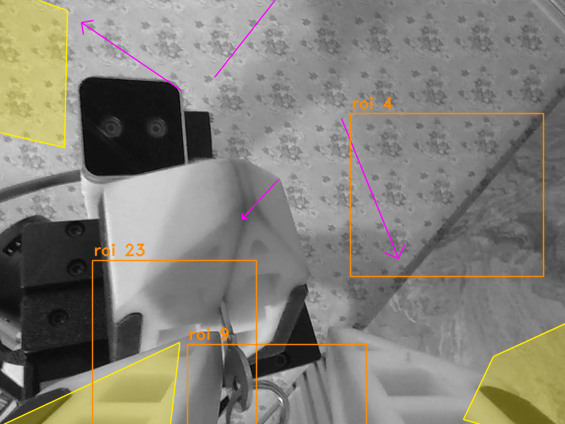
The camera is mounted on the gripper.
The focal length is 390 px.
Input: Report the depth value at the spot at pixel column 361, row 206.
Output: The camera is 26.8 inches from the spot at pixel column 361, row 206.
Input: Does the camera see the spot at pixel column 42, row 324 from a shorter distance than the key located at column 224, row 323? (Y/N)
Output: N
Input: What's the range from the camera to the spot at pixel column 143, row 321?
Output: Close to 3.4 inches.
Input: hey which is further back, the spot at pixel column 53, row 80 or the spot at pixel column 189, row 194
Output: The spot at pixel column 53, row 80, by depth.
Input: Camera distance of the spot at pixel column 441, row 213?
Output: Somewhere near 27.5 inches.
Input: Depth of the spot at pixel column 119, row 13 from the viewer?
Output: Maybe 23.3 inches.
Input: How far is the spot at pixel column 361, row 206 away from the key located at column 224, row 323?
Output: I get 24.0 inches.
